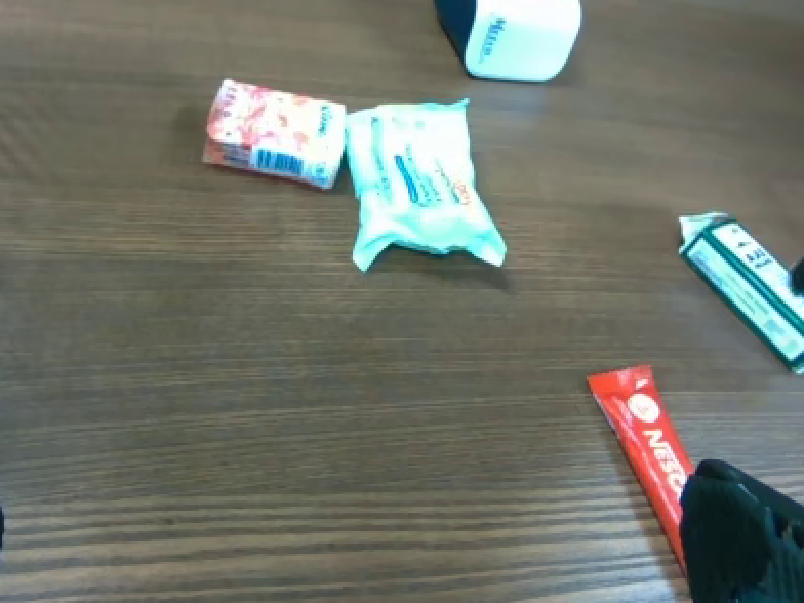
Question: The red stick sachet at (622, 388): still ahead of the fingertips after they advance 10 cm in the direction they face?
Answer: Yep.

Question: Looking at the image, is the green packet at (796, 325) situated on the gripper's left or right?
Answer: Right.

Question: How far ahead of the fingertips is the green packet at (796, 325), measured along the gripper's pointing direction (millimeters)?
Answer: 244 mm.

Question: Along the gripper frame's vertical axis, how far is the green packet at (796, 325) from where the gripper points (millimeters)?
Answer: 120 mm down.

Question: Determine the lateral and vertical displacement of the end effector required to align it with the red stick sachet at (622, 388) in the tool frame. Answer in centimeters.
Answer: 13.6 cm to the right, then 12.6 cm down.

